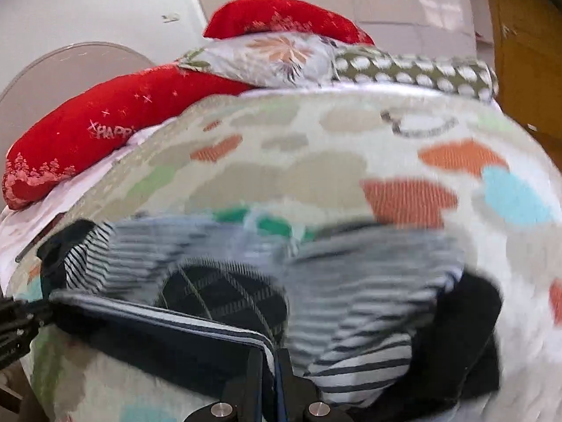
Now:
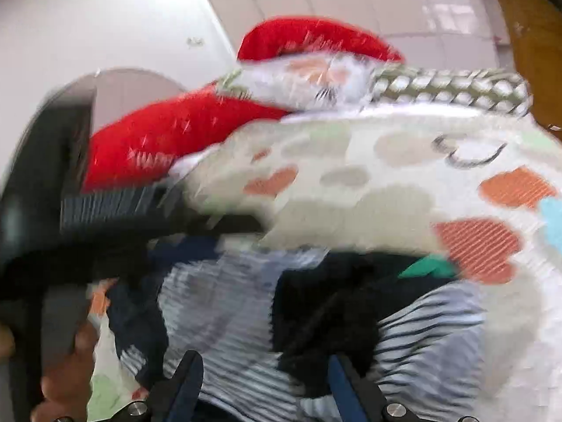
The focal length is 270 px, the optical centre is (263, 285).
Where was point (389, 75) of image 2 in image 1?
[352, 56]
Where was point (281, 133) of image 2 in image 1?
[235, 106]
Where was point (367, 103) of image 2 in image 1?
[326, 81]
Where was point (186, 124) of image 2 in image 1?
[146, 98]
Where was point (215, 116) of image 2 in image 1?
[175, 90]
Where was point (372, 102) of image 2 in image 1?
[331, 81]
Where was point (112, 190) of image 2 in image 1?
moved
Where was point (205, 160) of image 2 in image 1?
[160, 131]
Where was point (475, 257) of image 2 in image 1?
[401, 212]
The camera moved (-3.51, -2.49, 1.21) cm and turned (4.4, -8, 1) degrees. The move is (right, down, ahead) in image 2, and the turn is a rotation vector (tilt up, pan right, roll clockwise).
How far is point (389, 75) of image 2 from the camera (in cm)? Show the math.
Match in image 1: (352, 56)
Lens distortion: too large to triangulate
Estimated depth ≈ 43.0 cm
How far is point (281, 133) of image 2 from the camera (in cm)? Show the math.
Match in image 1: (235, 106)
Lens distortion: too large to triangulate
Estimated depth ≈ 53.3 cm
